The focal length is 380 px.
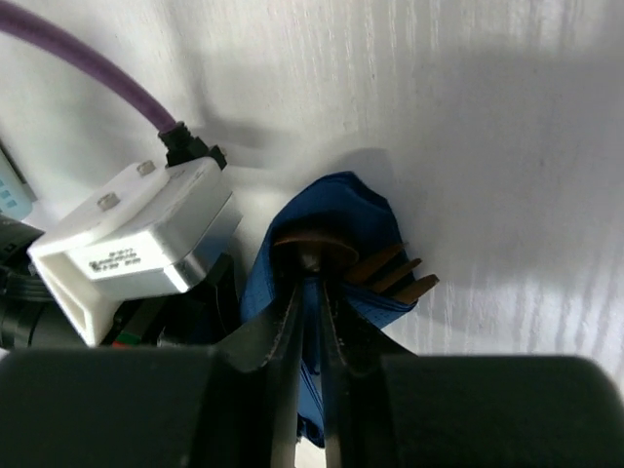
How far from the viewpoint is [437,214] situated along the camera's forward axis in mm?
108

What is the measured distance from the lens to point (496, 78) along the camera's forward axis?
0.082 meters

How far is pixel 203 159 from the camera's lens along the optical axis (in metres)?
0.118

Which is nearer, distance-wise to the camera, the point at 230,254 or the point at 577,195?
the point at 577,195

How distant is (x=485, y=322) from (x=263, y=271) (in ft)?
0.240

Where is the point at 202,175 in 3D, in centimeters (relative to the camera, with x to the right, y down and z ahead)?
(-3.3, -1.8, 11.1)

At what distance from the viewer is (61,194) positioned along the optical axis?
0.316 m

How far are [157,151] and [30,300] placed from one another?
8.8cm

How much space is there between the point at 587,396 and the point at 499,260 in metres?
0.080

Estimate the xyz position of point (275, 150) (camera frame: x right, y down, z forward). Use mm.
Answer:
(-14, -30, 135)

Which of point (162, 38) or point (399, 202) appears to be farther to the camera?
point (162, 38)

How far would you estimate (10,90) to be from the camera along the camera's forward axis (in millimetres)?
267

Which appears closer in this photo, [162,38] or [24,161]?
[162,38]

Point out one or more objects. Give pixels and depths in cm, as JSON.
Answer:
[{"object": "napkin", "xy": [341, 200], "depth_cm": 12.0}]

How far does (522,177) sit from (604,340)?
0.166ft

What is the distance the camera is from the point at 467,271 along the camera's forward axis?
0.370ft

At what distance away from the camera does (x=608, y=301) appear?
0.093 metres

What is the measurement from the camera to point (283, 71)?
11.5 centimetres
